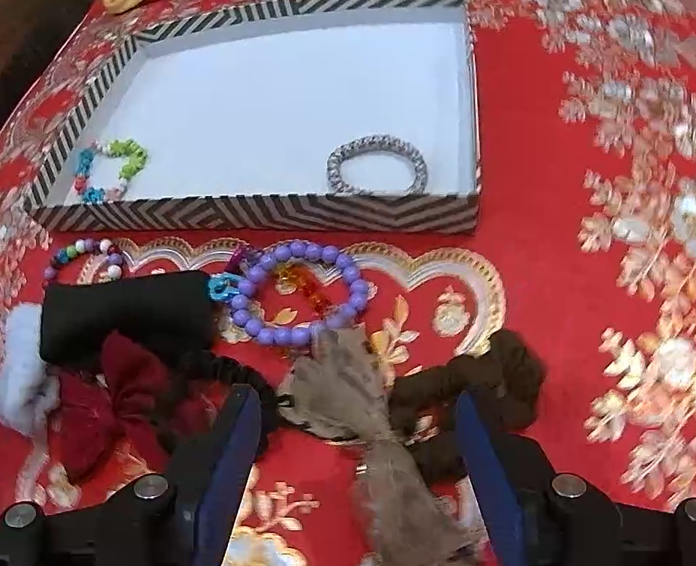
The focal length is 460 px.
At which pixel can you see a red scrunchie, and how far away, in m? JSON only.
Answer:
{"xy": [115, 399], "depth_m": 0.222}

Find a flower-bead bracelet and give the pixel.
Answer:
[115, 170]

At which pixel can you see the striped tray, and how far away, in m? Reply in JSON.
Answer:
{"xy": [271, 215], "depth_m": 0.259}

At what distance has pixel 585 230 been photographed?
0.239m

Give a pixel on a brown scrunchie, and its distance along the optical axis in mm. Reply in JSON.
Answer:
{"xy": [466, 377], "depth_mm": 191}

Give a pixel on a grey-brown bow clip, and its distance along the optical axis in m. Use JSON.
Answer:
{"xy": [385, 436], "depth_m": 0.189}

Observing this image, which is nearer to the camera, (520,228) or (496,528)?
(496,528)

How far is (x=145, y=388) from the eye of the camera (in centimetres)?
22.1

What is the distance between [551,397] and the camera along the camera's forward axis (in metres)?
0.203

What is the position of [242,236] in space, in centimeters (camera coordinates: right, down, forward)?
(-6.6, -2.9, 28.2)

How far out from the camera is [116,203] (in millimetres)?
267

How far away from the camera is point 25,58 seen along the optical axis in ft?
1.844

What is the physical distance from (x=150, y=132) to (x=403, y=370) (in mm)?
287

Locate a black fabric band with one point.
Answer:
[121, 316]

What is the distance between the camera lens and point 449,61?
1.055 feet

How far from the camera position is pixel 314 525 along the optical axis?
19.8cm

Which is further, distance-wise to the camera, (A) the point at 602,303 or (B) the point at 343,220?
(B) the point at 343,220

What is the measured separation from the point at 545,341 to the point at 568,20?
0.305m

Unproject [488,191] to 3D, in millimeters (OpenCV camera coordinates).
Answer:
(84, -54, 263)

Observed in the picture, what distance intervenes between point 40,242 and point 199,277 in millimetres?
189

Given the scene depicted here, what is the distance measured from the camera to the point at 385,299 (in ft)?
0.802

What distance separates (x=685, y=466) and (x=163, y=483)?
229mm
